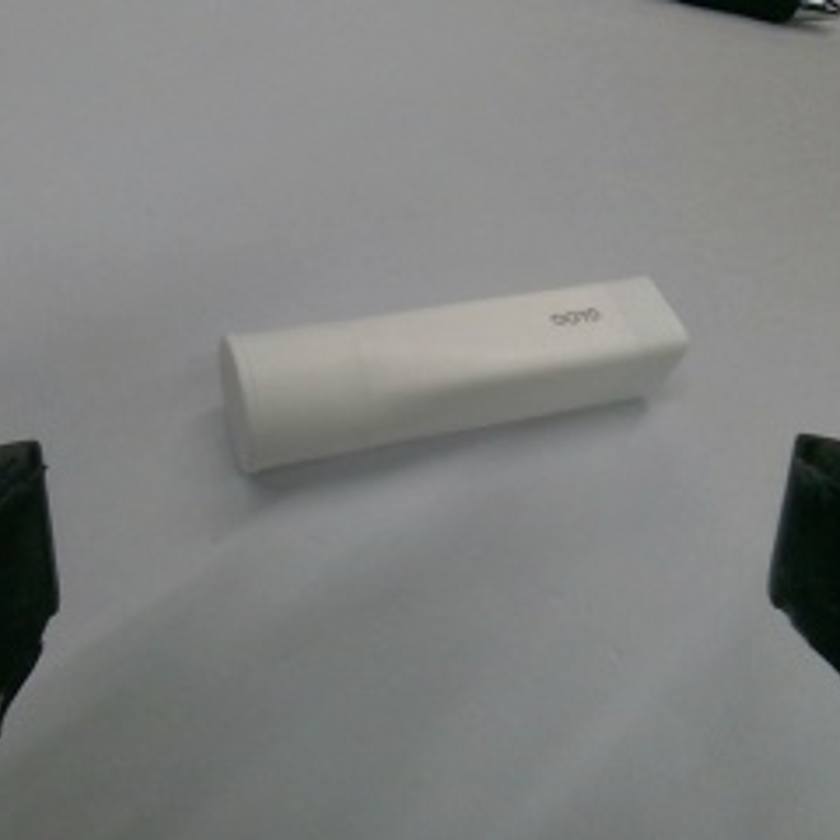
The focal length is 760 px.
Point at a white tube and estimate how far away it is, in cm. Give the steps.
Pixel: (456, 369)
Endpoints: (446, 307), (463, 429)
Size in pixels = sqrt((463 - 446)**2 + (429 - 307)**2) = 123 px
Real size ~ 2.3 cm
Distance = focal length * real size / size in pixels = 760 * 2.3 / 123 = 14.2 cm
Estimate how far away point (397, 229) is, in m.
0.186
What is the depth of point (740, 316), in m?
0.182
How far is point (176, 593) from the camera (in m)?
0.131
